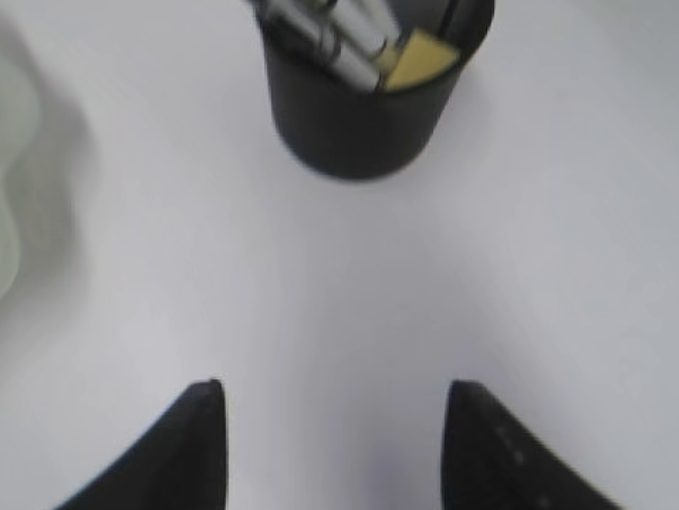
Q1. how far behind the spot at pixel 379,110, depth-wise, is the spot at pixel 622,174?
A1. 3.0 inches

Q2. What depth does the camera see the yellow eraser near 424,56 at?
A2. 10.1 inches

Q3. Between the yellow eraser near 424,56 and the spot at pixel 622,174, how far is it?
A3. 4.9 inches

